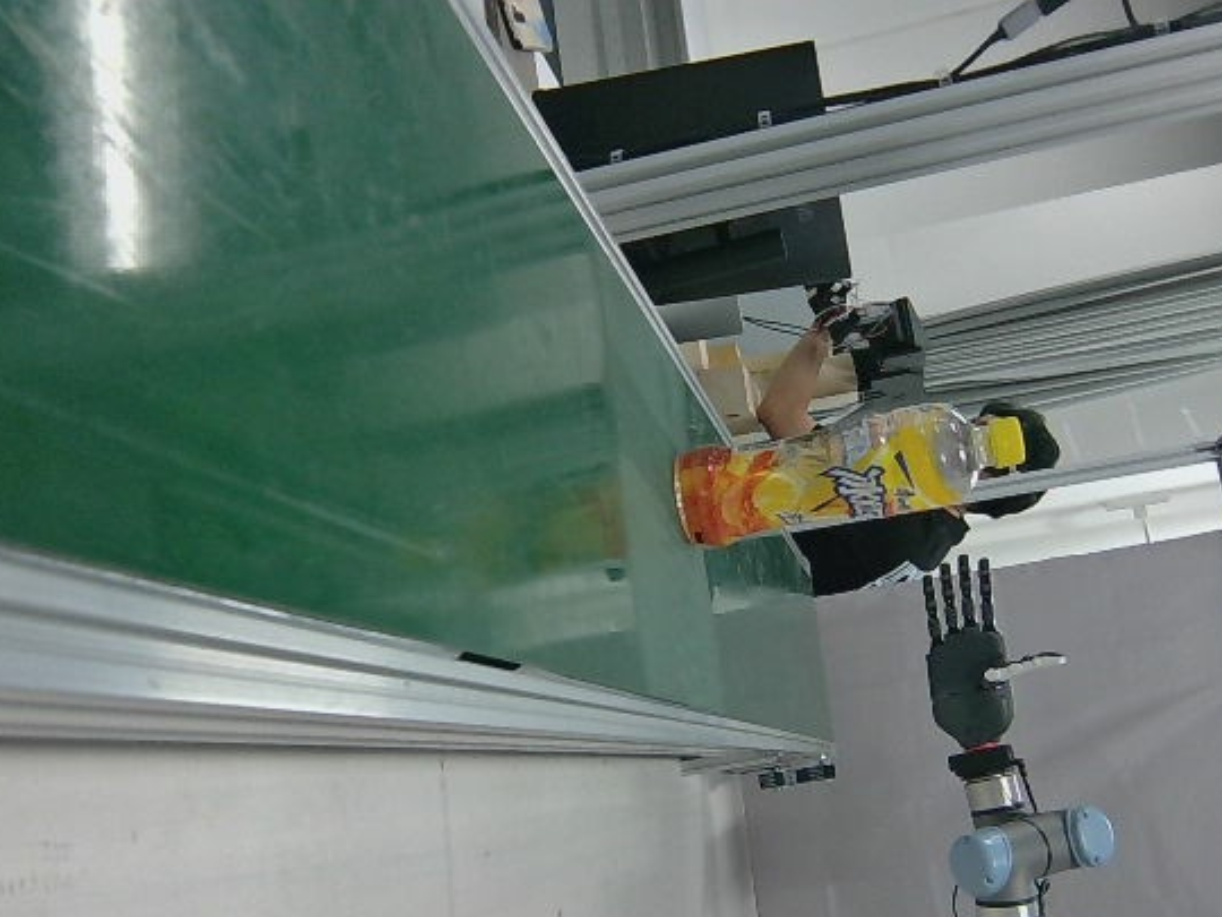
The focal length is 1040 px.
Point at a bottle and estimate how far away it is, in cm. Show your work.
Location: (906, 460)
Opposite edges: (843, 429), (857, 516)
Span in pixels = √((857 − 843)² + (516 − 429)²) = 88 px
Real span ≈ 5.9 cm
Distance = focal length × real span ÷ span in pixels = 1040 × 5.9 ÷ 88 = 69.7 cm
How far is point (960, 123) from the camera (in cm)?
73.0
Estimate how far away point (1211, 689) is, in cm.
172.2
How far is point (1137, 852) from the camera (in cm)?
169.7
